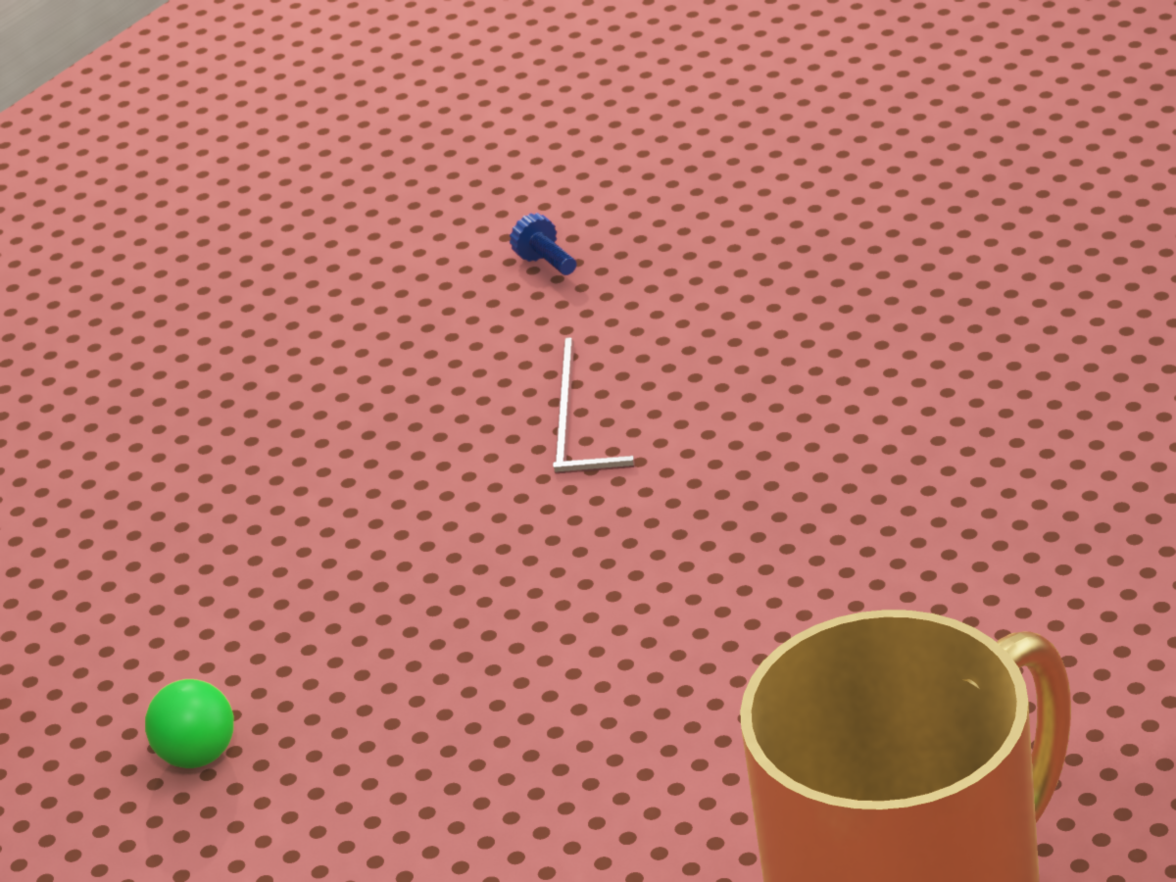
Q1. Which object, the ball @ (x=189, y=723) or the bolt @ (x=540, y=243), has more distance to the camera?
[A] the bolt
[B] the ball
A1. A

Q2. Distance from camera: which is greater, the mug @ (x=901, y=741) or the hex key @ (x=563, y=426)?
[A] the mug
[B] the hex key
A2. B

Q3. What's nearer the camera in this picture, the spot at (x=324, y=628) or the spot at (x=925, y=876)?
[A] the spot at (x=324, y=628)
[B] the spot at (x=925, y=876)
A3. B

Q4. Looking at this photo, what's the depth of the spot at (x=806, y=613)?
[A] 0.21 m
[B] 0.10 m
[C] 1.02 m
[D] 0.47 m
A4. C

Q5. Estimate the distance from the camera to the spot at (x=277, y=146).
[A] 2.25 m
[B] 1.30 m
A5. B

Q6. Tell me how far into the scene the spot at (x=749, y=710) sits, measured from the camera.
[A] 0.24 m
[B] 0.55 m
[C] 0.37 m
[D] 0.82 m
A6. D

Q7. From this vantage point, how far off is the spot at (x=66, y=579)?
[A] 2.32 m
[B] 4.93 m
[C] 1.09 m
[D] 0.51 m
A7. C

